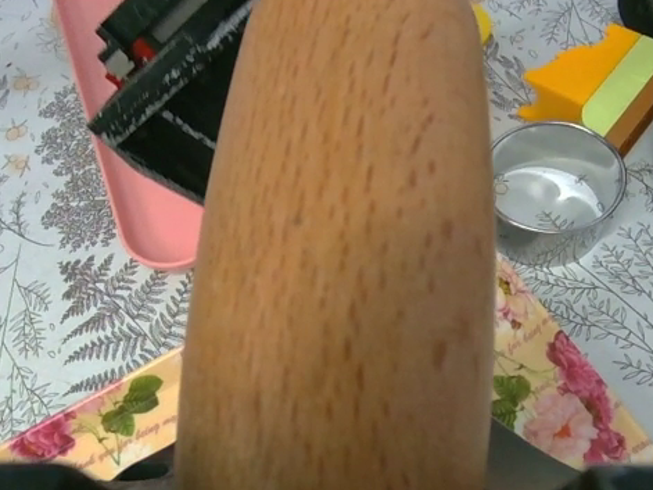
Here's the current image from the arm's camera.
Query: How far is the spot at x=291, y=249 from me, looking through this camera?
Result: I'd estimate 6.1 cm.
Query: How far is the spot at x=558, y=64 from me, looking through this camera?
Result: I'd estimate 33.8 cm.
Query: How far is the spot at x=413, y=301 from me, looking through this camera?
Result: I'd estimate 5.8 cm.
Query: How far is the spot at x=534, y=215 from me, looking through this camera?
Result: I'd estimate 32.4 cm.
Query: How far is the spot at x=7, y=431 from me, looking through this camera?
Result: I'd estimate 30.9 cm.
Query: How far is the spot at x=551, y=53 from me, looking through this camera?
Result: I'd estimate 38.2 cm.
